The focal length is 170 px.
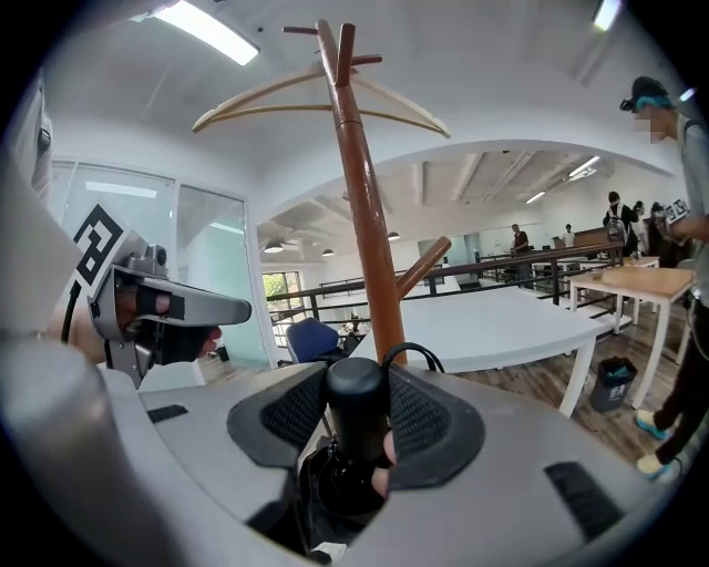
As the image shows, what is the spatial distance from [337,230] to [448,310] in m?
5.66

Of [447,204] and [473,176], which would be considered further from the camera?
[447,204]

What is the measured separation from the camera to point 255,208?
2030 mm

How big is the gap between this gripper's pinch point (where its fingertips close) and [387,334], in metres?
0.07

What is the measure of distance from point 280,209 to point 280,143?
105.7 centimetres

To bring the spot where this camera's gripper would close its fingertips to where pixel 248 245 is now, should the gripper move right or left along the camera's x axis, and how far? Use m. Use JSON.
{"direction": "left", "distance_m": 1.389}

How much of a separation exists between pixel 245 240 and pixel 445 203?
6.36 metres

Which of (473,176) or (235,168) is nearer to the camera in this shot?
(235,168)

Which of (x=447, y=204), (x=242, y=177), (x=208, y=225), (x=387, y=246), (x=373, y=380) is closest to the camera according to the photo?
(x=373, y=380)

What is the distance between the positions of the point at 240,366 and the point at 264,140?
3.61 meters

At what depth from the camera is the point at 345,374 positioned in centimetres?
8.6

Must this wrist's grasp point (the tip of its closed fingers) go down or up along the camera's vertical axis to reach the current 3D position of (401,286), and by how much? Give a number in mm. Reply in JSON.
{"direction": "up", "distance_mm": 48}

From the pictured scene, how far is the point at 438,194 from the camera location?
17.066ft

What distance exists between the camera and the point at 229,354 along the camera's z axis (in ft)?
7.60

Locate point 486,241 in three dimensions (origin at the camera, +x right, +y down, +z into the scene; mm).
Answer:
(4565, -1391, 4933)

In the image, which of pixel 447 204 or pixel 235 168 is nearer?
pixel 235 168

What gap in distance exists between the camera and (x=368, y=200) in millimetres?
157

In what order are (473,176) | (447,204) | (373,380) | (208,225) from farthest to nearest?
1. (447,204)
2. (473,176)
3. (208,225)
4. (373,380)

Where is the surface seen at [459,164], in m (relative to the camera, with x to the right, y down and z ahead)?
(2.757, -3.151, 3.546)

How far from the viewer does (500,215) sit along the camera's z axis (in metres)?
4.63

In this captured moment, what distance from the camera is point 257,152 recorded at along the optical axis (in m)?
2.01

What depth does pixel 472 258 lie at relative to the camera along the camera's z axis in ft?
16.98

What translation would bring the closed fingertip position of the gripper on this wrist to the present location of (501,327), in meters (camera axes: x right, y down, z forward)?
(0.604, 0.135, 0.446)

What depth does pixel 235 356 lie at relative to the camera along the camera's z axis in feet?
7.42

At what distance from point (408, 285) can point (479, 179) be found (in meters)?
6.12

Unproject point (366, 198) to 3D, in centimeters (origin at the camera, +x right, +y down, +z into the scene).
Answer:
(1.0, -8.2, 15.6)

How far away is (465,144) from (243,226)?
8.994ft
